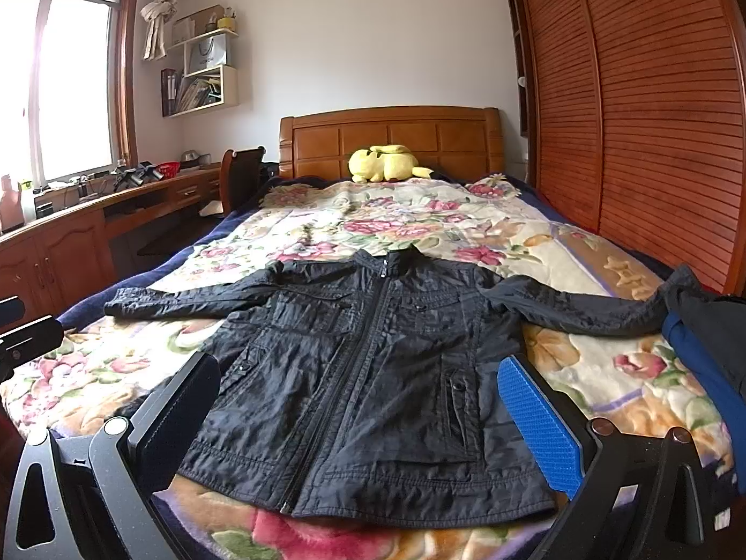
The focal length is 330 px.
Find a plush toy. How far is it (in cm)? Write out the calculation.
Position in the image: (389, 163)
Opposite edges: (348, 166), (416, 161)
Size in pixels = √((416 − 348)² + (166 − 161)²) = 68 px
Real size ≈ 37.4 cm
Depth = focal length × real size / size in pixels = 330 × 37.4 / 68 = 181.5 cm
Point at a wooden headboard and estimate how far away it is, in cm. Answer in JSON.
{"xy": [457, 141], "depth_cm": 184.7}
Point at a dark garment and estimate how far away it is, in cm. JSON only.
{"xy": [359, 403], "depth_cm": 35.2}
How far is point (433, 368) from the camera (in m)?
0.42
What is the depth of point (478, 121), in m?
1.81
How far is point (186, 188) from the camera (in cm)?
170.3
